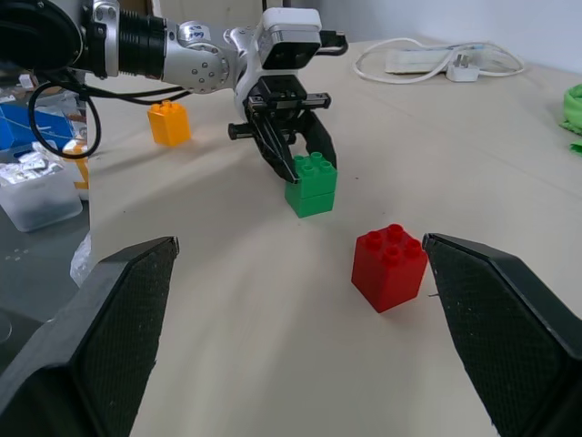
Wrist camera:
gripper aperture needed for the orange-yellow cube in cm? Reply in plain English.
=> I'd put it at 4.5cm.
